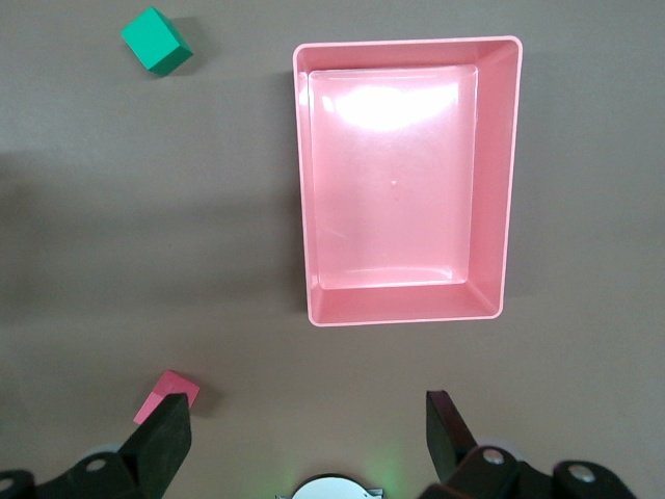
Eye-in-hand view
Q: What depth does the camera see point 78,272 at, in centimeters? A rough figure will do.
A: Approximately 58 centimeters.
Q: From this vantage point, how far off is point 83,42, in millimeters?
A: Approximately 498 millimeters.
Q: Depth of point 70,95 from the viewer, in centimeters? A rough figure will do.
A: Approximately 52 centimeters.
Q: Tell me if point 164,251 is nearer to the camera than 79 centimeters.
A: Yep.
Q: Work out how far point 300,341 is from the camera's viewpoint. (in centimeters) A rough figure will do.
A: Approximately 62 centimeters.
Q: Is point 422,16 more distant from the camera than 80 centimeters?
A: Nope.
